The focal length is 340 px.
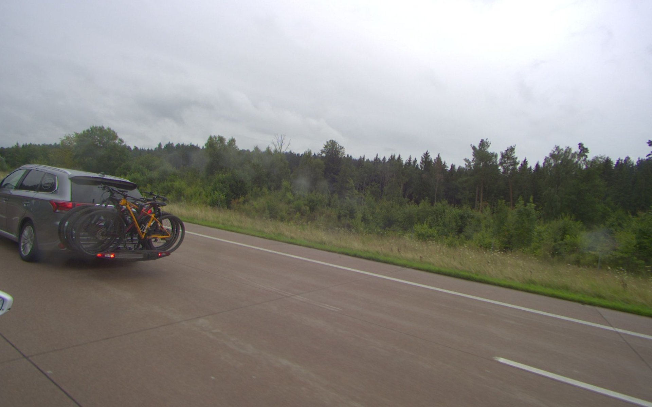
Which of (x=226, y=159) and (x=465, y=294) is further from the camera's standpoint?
(x=226, y=159)

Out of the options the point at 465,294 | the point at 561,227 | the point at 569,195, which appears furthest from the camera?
the point at 569,195

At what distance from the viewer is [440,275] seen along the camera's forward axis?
10.8 meters

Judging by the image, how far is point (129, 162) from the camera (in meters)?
70.6

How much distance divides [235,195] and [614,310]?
38943 millimetres

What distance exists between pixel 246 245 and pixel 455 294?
23.3ft

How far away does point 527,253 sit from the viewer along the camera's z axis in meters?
24.5

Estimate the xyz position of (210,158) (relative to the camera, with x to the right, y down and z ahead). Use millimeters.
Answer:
(-22831, -10250, 65468)

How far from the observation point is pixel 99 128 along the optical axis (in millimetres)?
76935

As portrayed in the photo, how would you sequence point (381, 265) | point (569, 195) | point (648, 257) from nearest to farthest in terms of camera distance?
1. point (381, 265)
2. point (648, 257)
3. point (569, 195)

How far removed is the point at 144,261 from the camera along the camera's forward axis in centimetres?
492

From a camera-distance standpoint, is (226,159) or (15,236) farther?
(226,159)

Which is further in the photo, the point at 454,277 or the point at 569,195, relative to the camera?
the point at 569,195

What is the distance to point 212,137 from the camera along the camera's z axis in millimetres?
70899

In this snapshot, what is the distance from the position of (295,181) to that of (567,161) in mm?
51549

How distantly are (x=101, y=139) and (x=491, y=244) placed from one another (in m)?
82.5

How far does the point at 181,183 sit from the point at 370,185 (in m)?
41.8

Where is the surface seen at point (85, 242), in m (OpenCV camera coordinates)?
(-3.40, 0.40, 4.71)

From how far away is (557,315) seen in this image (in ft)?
23.1

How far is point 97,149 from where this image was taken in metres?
78.6

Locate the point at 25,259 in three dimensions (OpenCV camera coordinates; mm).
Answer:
(-5272, 795, 5860)

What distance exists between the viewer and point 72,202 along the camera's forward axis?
17.0ft

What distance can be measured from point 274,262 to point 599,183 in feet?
241
